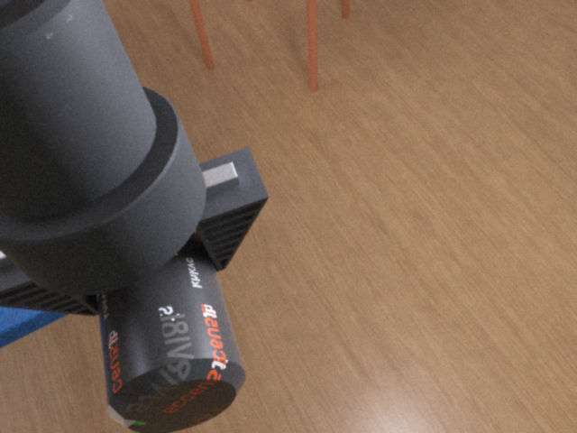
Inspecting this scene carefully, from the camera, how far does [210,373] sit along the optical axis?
213 mm

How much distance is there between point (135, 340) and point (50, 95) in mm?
111

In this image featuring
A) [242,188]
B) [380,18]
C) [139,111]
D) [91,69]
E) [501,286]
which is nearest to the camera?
[91,69]

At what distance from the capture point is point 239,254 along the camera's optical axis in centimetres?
142.9

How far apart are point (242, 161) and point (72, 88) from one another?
0.328ft

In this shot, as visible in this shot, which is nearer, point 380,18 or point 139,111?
point 139,111

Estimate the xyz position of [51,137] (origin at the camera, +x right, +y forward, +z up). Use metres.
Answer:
(-0.070, 0.152, 0.023)

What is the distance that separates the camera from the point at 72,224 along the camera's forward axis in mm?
173

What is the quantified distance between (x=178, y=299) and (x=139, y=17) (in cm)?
199.0

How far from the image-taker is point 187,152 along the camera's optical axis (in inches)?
7.91

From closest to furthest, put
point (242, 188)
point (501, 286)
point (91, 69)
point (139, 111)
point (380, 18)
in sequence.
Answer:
point (91, 69), point (139, 111), point (242, 188), point (501, 286), point (380, 18)

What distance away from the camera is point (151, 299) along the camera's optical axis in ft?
0.739

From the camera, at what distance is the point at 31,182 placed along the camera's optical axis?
0.160 m

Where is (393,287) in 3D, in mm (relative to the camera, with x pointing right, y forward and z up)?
(274, 1351, -185)

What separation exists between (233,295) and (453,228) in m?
0.629

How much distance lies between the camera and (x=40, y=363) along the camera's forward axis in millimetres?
1307

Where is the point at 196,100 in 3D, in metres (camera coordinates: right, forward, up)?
(-0.307, 1.735, 0.389)

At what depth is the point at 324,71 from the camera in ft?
5.793

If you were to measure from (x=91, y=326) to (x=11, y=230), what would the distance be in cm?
127.9

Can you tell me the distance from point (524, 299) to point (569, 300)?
11.0 centimetres

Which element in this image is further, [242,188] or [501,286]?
[501,286]

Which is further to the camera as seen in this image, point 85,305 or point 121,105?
point 85,305

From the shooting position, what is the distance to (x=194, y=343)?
0.703 feet
